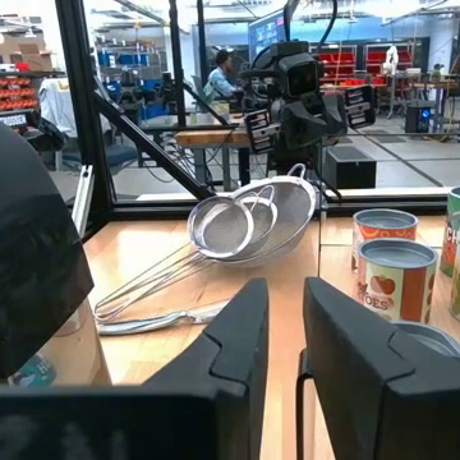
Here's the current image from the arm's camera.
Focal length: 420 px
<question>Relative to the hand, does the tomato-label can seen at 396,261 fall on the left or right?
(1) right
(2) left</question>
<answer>(1) right</answer>
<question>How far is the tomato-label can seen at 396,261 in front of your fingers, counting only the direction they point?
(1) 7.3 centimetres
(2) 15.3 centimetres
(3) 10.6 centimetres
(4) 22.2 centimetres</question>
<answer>(4) 22.2 centimetres</answer>
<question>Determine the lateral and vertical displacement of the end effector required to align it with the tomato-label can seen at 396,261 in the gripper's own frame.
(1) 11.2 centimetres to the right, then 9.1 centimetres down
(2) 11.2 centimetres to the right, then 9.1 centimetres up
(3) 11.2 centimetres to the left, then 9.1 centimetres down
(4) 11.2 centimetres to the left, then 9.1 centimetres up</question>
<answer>(1) 11.2 centimetres to the right, then 9.1 centimetres down</answer>
